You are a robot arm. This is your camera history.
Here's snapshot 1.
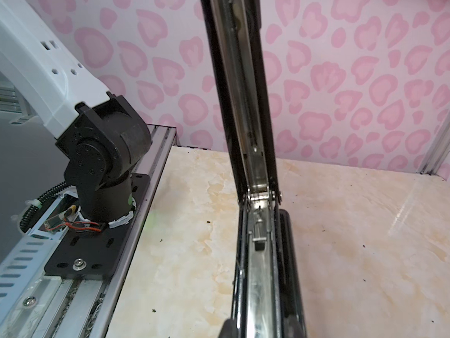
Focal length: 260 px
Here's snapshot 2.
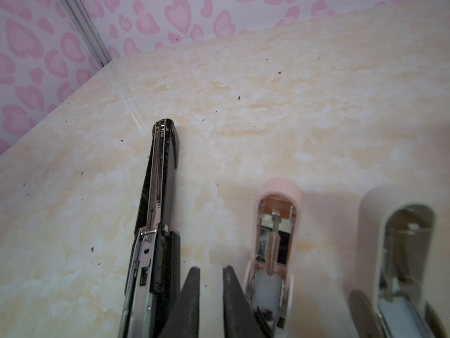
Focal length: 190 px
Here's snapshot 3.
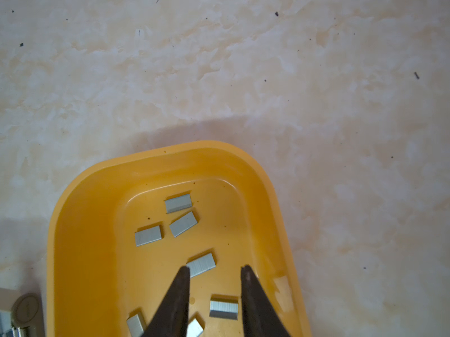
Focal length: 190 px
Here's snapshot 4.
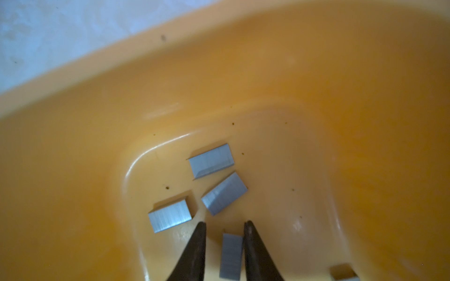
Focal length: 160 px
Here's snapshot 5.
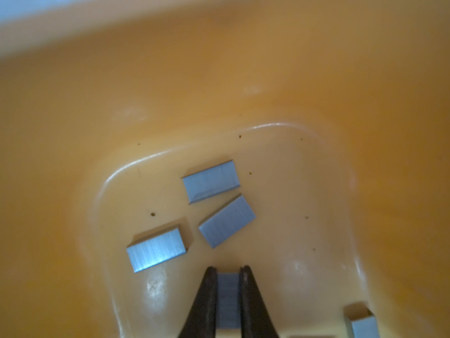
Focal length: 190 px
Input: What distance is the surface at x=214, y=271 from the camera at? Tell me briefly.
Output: Somewhere near 8.8cm.
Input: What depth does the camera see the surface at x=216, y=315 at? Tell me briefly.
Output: Approximately 8.1cm.
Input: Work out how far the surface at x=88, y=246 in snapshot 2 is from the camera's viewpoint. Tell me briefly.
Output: Maybe 17.1cm.
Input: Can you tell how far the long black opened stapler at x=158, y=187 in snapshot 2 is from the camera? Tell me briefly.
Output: Somewhere near 16.9cm.
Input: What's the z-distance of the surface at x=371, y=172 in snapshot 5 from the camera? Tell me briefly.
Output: Close to 8.5cm.
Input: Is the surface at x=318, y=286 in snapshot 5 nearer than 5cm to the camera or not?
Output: no
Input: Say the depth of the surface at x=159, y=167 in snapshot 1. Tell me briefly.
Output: 51.6cm or so.
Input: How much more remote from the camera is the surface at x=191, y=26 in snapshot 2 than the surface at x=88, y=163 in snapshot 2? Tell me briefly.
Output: 25.3cm more distance.
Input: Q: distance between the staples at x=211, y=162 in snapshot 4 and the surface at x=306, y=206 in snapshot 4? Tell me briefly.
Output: About 6.1cm, straight-line.
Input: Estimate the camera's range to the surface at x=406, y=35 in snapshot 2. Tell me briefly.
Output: Approximately 30.9cm.
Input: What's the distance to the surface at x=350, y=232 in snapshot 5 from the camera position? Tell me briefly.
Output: Estimated at 9.4cm.
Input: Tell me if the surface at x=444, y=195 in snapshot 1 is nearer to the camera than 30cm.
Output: no
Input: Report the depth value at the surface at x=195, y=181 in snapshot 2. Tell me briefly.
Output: Depth: 20.0cm.
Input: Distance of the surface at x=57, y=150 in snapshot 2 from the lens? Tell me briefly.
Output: The camera is 28.8cm from the surface at x=57, y=150 in snapshot 2.
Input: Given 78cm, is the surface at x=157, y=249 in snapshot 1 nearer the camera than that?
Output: yes
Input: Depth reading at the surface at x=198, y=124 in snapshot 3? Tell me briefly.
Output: Estimated at 21.1cm.
